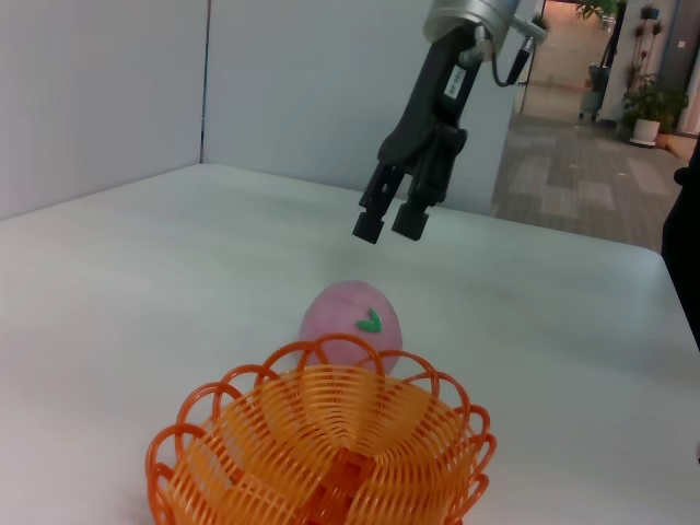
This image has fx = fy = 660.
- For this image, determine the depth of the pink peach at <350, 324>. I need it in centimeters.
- 37.0 cm.
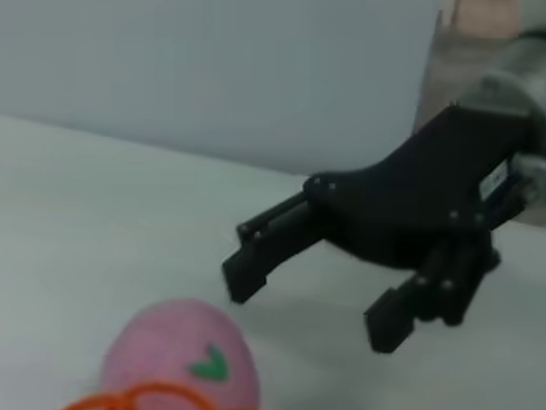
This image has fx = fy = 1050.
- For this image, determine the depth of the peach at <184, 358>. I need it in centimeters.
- 37.4 cm.
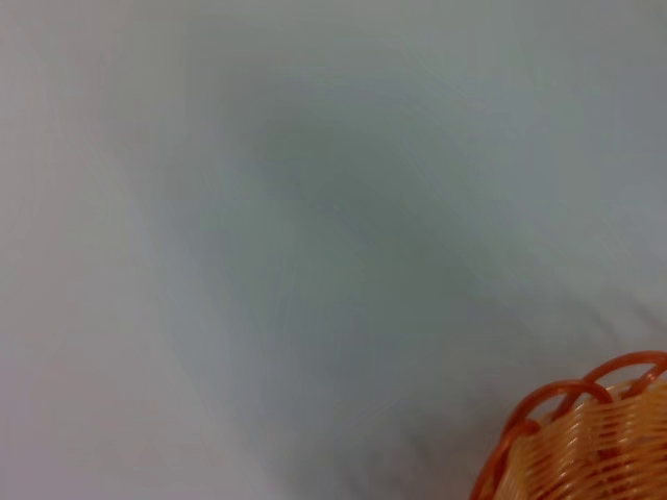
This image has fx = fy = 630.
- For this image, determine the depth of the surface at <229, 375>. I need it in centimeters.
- 26.6 cm.
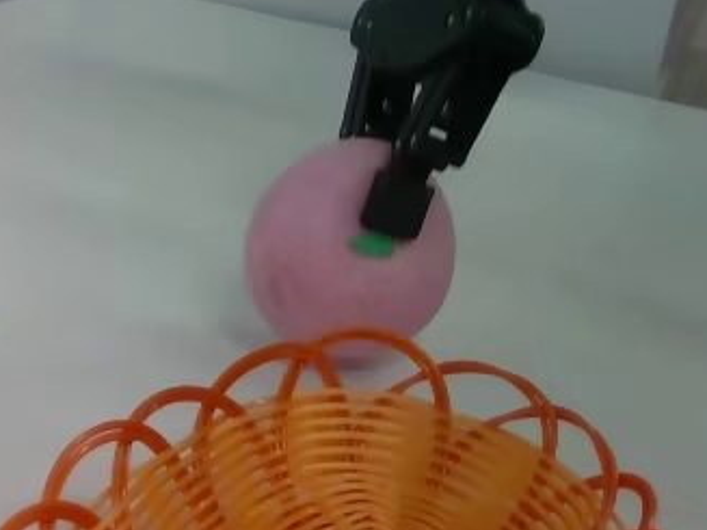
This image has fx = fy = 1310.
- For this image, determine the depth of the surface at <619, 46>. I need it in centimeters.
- 83.6 cm.
